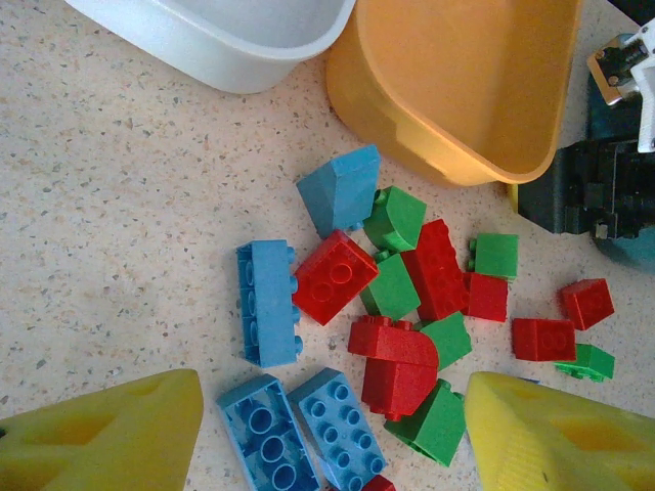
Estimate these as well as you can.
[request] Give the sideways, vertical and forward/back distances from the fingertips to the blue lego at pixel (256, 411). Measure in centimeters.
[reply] 3.9 cm left, 9.4 cm down, 7.2 cm forward
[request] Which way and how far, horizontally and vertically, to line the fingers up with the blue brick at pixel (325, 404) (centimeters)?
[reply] 0.4 cm left, 10.3 cm down
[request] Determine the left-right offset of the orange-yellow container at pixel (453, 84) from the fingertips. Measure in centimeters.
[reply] 9.6 cm right
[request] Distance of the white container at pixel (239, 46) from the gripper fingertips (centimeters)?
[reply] around 15.0 cm
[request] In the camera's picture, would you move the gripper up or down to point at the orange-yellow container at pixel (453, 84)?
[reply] up
